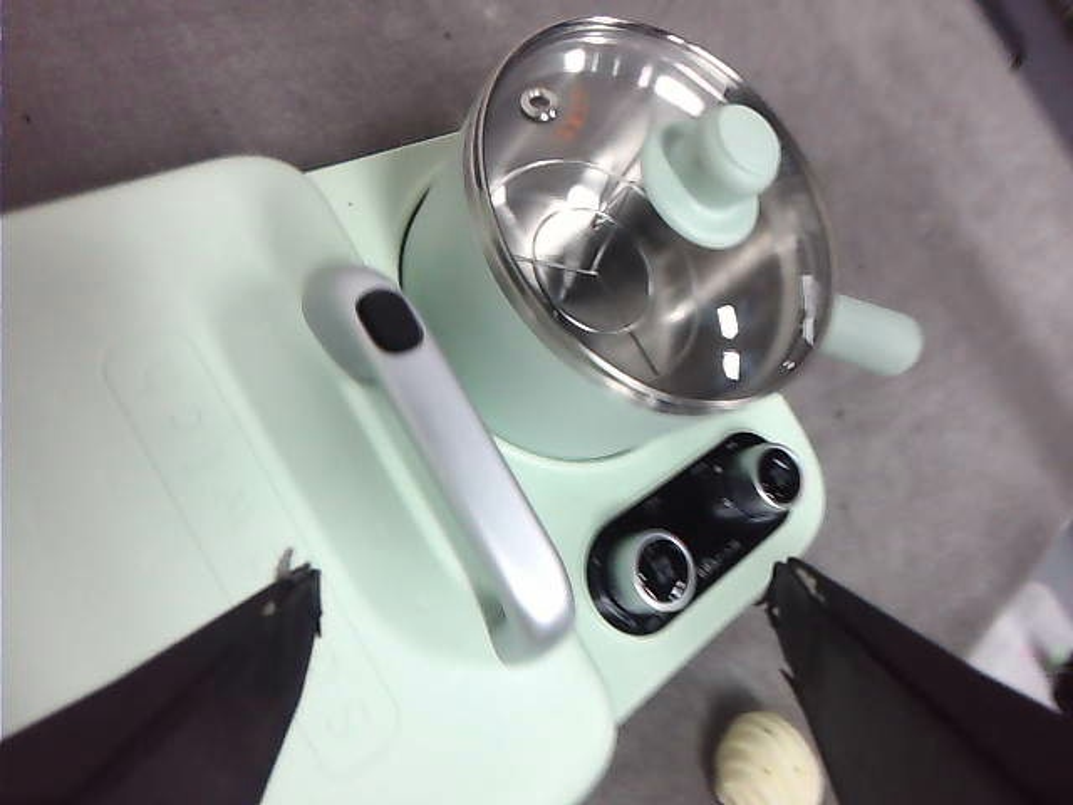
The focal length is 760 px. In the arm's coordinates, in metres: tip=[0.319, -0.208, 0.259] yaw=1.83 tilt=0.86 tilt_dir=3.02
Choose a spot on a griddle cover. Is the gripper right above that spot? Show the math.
Griddle cover: pixel (153, 487)
Going straight down, the gripper lands at: (377, 665)
Offset right in the image: about -0.073 m
Offset up in the image: about 0.048 m
Image right, in the arm's axes = (cos(yaw), sin(yaw)) = (cos(1.83), sin(1.83)) = (-0.256, 0.967)
Image up, in the arm's axes = (-sin(yaw), cos(yaw)) = (-0.967, -0.256)
Move = offset right * image right + offset up * image up = -0.073 * (-0.256, 0.967) + 0.048 * (-0.967, -0.256) = (-0.028, -0.083) m
Goal = tip + move = (0.319, -0.208) + (-0.028, -0.083) = (0.291, -0.291) m
Distance to move = sqrt((-0.028)^2 + (-0.083)^2) = 0.088 m
Lined up (within 0.02 m)? 0.088 >= 0.02, so no
